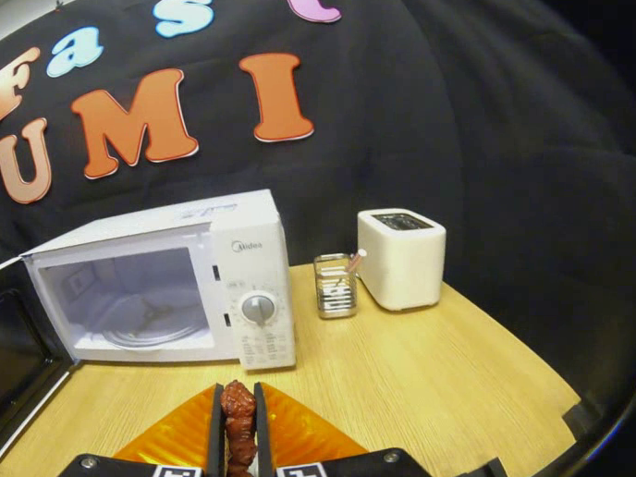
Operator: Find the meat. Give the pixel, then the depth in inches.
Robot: (238, 438), 3.5 inches
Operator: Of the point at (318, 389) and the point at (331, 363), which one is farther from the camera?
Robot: The point at (331, 363).
